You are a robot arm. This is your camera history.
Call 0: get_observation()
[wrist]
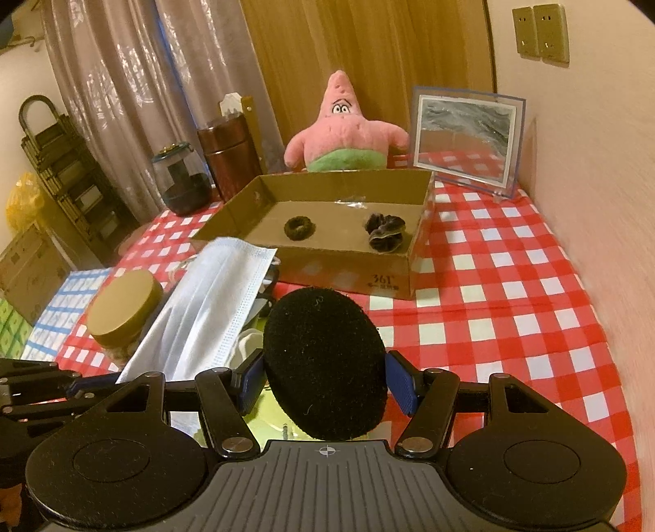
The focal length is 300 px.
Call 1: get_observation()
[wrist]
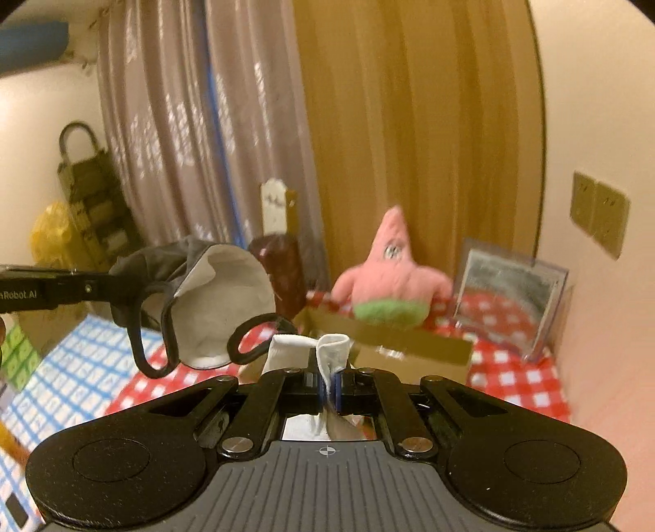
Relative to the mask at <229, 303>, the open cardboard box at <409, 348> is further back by 32.6 cm.
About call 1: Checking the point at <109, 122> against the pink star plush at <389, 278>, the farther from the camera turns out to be the point at <109, 122>.
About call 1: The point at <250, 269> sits 20.8 cm from the camera.
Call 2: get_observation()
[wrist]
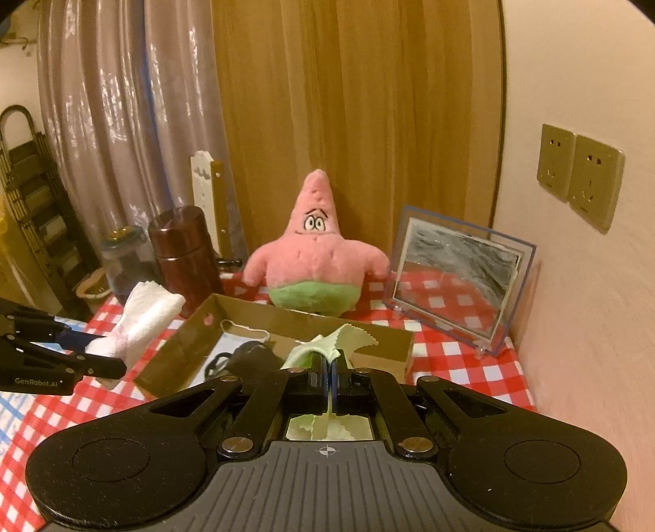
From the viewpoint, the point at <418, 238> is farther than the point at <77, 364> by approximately 29.8 cm.
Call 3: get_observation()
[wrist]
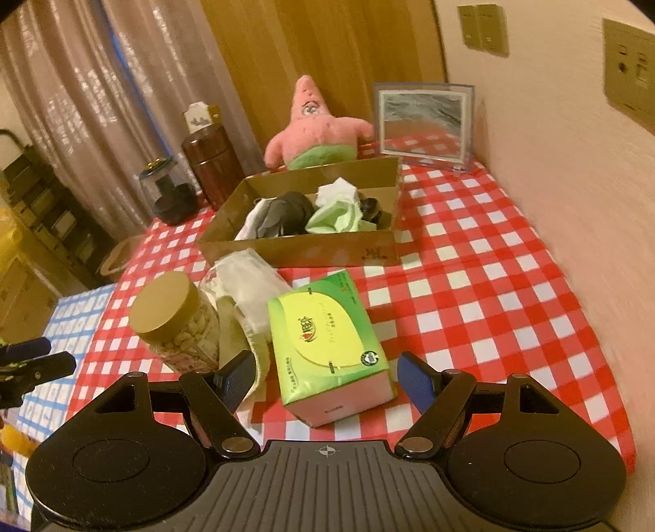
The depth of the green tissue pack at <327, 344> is 26.8 cm.
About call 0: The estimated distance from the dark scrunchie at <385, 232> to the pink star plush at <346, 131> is 23.1 cm.
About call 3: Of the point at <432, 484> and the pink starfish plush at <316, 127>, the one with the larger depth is the pink starfish plush at <316, 127>.
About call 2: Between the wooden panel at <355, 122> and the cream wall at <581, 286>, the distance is 41.8 cm.
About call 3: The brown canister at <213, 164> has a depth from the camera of 60.1 cm.
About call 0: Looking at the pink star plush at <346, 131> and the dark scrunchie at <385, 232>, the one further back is the pink star plush.
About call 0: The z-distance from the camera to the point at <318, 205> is 54.6 cm.
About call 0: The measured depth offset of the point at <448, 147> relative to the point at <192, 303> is 25.7 cm.
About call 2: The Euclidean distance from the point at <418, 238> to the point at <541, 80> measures 32.0 cm.
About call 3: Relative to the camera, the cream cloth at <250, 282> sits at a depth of 39.4 cm.
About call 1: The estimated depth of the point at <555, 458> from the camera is 4.2 cm.
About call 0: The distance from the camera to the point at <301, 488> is 4.5 cm.
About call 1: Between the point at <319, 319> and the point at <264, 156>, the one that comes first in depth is the point at <319, 319>.
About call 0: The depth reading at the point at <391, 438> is 23.1 cm.
